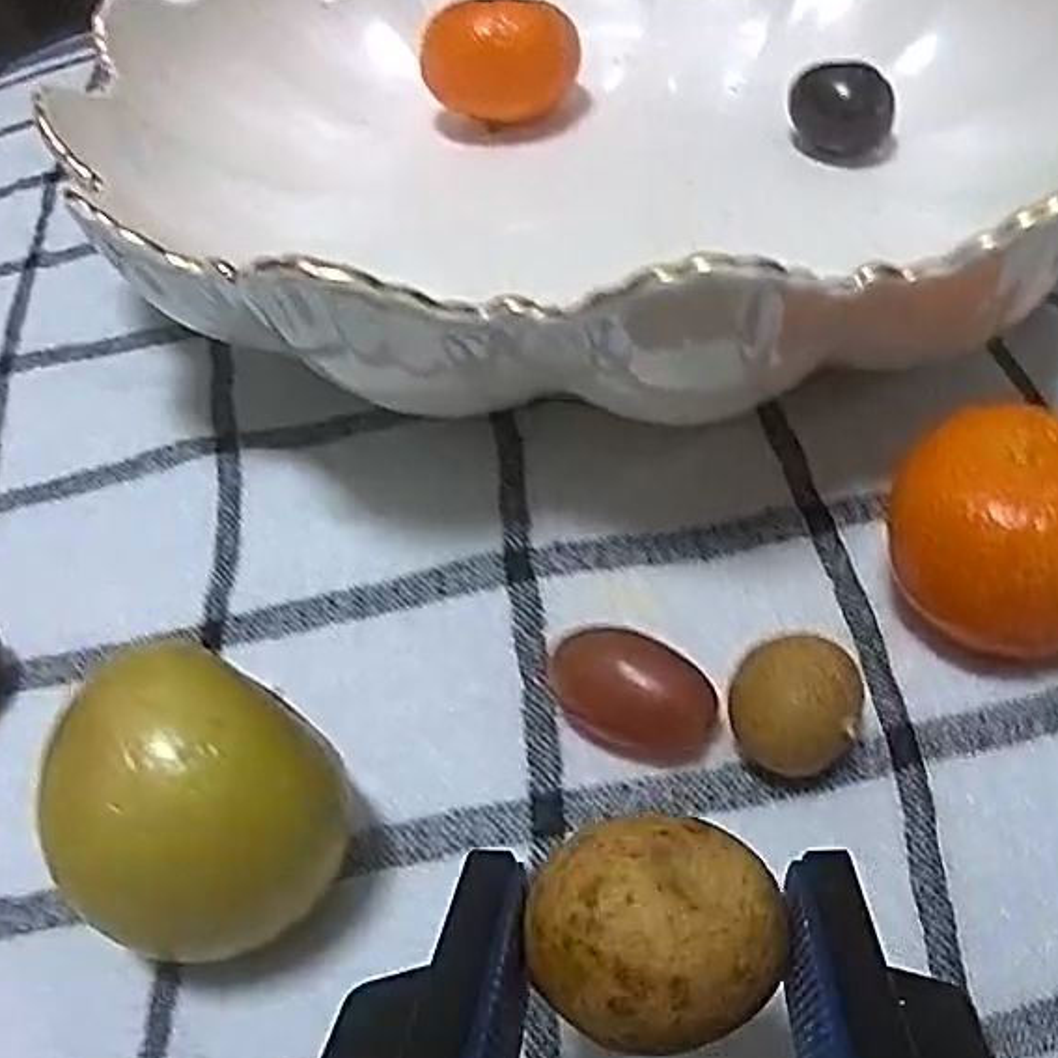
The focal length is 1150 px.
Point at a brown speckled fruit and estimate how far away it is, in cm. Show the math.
Location: (652, 928)
Opposite edges: (655, 816), (655, 1055)
Size in pixels = 1055 - 816 = 239 px
True size ≈ 2.4 cm
Depth = focal length * true size / size in pixels = 1150 * 2.4 / 239 = 11.5 cm
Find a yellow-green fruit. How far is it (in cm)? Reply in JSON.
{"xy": [185, 793], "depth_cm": 14.5}
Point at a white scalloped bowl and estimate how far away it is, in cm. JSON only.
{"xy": [237, 77], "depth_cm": 29.7}
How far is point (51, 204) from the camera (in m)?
0.321
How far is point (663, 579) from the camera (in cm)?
21.7
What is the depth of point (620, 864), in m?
0.110
